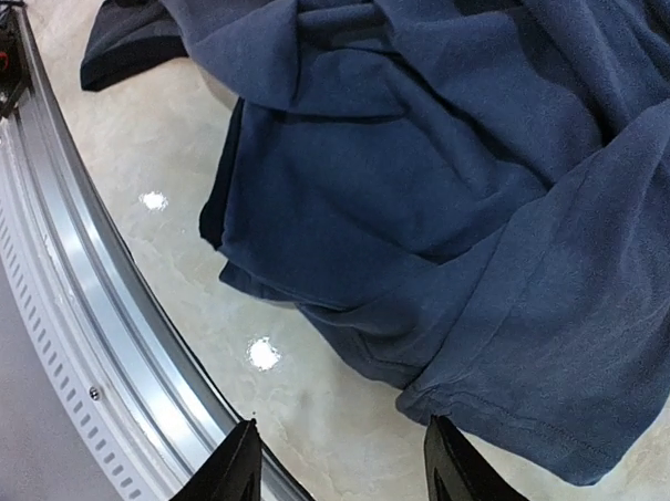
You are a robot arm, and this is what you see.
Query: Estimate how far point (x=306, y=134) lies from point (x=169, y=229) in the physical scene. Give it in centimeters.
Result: 10.3 cm
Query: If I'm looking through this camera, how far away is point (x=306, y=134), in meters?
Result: 0.173 m
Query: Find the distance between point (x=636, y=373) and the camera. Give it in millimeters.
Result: 125 mm
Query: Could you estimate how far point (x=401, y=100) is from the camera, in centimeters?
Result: 16.6 cm
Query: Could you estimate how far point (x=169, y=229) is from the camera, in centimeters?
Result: 21.2 cm
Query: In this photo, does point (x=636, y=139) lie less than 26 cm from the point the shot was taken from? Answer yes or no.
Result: yes
